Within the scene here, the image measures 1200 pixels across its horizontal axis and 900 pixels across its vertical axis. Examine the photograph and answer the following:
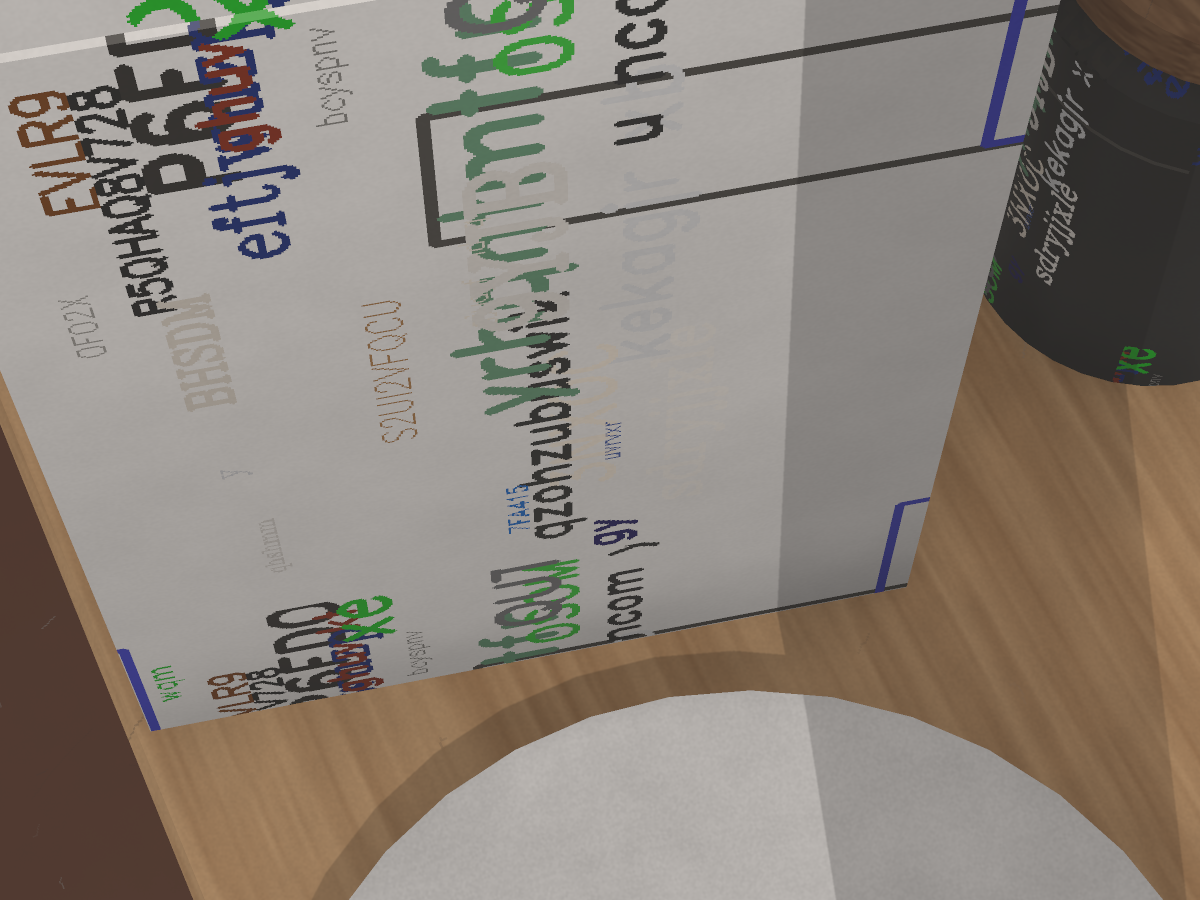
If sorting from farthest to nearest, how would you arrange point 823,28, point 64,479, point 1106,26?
1. point 1106,26
2. point 64,479
3. point 823,28

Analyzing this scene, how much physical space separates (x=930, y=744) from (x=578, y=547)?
0.252 ft

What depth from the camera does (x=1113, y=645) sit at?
1.768 feet

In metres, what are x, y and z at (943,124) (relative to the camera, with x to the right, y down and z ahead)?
(0.049, -0.046, 0.388)

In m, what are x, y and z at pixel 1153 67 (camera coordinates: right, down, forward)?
(0.095, -0.065, 0.469)

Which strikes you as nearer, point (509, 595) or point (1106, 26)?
point (1106, 26)

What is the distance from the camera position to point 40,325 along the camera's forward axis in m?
0.386

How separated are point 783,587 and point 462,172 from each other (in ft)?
0.585

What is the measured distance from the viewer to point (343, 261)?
387mm

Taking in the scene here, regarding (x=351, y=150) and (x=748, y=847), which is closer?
(x=351, y=150)

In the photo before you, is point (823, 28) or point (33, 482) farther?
point (33, 482)

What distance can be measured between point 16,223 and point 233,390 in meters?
0.061

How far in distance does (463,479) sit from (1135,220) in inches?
5.43

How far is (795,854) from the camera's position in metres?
0.511

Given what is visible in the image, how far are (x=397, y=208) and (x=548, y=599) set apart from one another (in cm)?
14.8

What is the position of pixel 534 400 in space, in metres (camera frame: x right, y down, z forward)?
(-0.010, -0.008, 0.438)

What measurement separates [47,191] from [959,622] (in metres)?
0.243

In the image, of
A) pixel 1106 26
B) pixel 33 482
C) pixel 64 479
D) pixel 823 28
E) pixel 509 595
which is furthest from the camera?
pixel 33 482

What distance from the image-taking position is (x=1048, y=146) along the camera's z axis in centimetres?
50.5

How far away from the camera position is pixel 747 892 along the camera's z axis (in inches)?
20.11

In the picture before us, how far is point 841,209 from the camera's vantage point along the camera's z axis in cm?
40.3

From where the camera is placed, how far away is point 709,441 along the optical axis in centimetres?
46.5

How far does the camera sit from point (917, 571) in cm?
54.6
